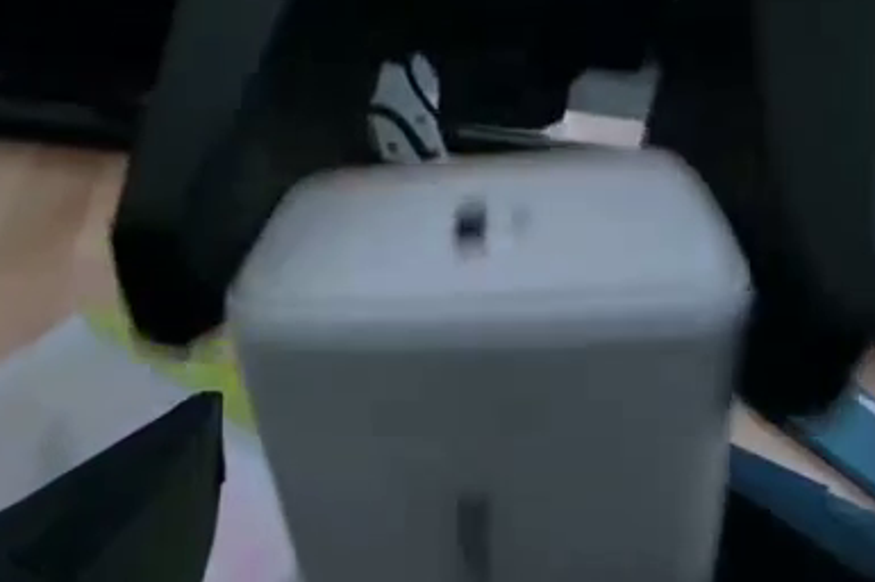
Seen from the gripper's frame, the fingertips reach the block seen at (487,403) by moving 0 centimetres to the right, 3 centimetres up and 4 centimetres back.
